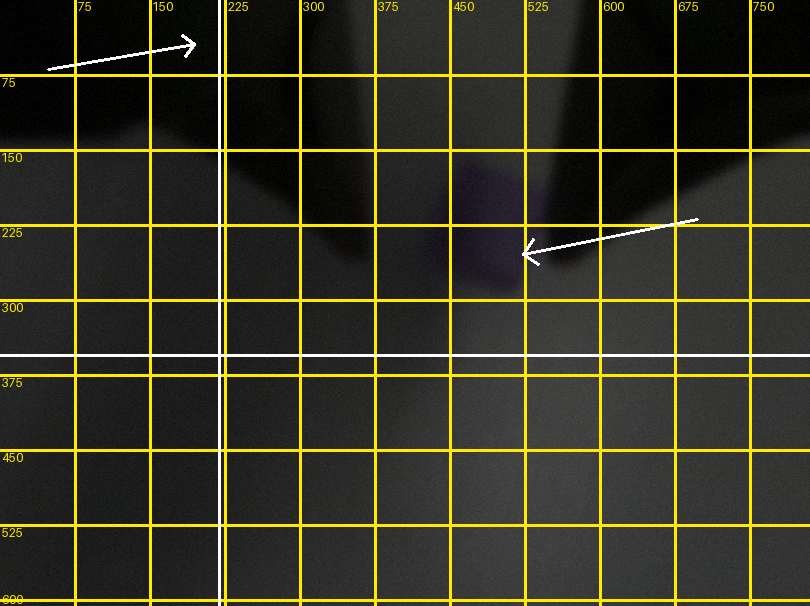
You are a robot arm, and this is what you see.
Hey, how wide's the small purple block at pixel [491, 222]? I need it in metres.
0.030 meters
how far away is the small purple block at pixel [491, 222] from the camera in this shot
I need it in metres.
0.204 meters
